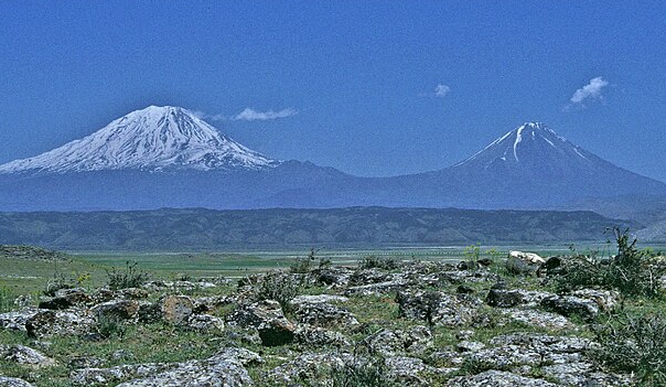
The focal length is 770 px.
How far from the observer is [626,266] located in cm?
2494

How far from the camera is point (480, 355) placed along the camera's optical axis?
661 inches

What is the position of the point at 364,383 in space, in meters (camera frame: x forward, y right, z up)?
(14.57, 0.59, -3.57)

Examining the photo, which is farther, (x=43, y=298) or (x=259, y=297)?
(x=43, y=298)

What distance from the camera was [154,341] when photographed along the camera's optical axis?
67.0 feet

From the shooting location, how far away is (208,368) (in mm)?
16201

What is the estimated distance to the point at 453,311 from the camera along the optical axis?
21349mm

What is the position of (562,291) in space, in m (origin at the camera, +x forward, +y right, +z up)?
(24.19, 7.19, -3.07)

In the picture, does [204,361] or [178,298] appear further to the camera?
[178,298]

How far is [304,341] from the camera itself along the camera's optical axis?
63.0ft

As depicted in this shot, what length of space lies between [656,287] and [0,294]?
23861 millimetres

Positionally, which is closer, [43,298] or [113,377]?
[113,377]

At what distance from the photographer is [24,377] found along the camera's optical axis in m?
16.5

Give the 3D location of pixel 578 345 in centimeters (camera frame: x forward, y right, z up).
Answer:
(1707, 542, -336)

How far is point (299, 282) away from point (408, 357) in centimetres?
1238

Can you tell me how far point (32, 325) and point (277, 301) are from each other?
6.86 meters

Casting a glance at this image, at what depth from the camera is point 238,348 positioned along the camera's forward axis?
17.9 meters

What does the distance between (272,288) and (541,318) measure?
8.33 meters

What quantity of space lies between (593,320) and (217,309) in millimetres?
11250

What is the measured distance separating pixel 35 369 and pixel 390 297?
38.7 feet

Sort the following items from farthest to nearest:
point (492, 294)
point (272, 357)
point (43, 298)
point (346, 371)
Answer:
1. point (43, 298)
2. point (492, 294)
3. point (272, 357)
4. point (346, 371)

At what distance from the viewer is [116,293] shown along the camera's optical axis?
1056 inches

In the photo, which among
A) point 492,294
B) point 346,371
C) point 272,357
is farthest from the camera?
point 492,294
